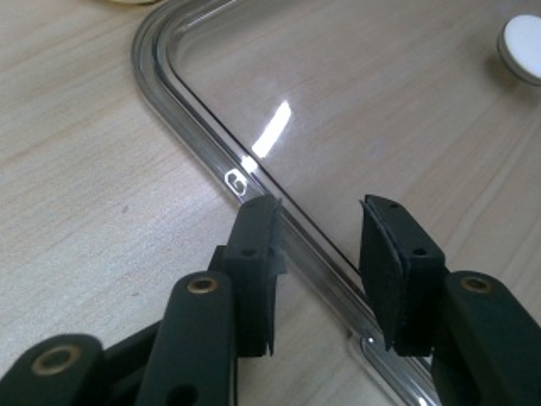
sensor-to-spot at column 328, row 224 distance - 12.3 cm.
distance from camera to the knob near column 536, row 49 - 16.4 cm.
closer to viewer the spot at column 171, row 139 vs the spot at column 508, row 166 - The spot at column 171, row 139.
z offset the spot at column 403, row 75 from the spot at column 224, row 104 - 2.8 cm.
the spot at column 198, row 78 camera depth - 13.2 cm.
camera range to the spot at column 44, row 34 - 12.4 cm.
